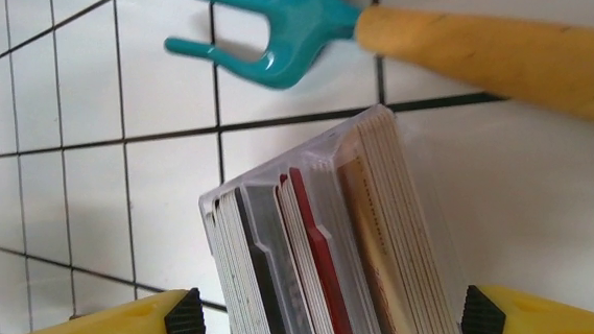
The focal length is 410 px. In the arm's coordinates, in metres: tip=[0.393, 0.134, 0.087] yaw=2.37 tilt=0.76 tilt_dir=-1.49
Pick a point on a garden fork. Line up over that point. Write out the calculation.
Garden fork: at (593, 74)
Where the gripper would land: (382, 284)
Offset right in the image ≈ 0.048 m
Offset up in the image ≈ 0.054 m
Image right, in the arm's axes = (cos(yaw), sin(yaw)) = (cos(2.37), sin(2.37)) = (-0.717, 0.697)
Image up, in the arm's axes = (-sin(yaw), cos(yaw)) = (-0.697, -0.717)
Move = offset right * image right + offset up * image up = 0.048 * (-0.717, 0.697) + 0.054 * (-0.697, -0.717) = (-0.072, -0.005) m
Goal = tip + move = (0.393, 0.134) + (-0.072, -0.005) = (0.321, 0.129) m
Distance to move = sqrt((-0.072)^2 + (-0.005)^2) = 0.072 m
Already lined up (within 0.02 m)? 0.072 >= 0.02, so no
